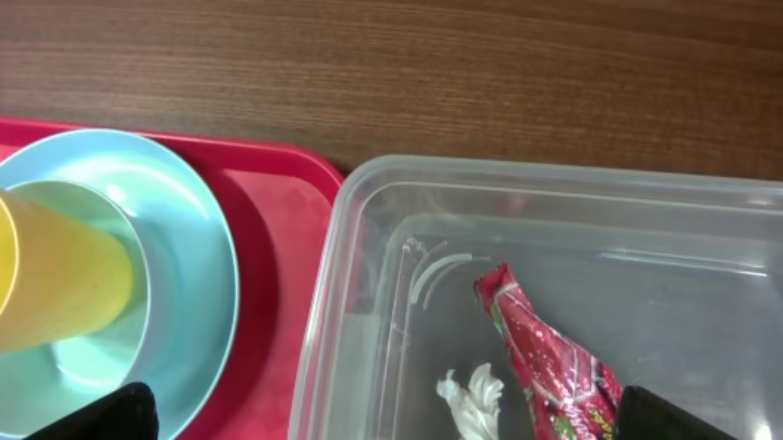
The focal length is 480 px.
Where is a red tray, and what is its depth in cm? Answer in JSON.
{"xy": [273, 182], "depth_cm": 26.5}
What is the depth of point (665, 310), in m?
0.226
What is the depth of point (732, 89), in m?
0.240
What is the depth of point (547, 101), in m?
0.253
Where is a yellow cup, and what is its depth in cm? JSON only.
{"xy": [24, 275], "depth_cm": 17.9}
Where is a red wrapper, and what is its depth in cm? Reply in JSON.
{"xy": [571, 386], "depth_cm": 20.9}
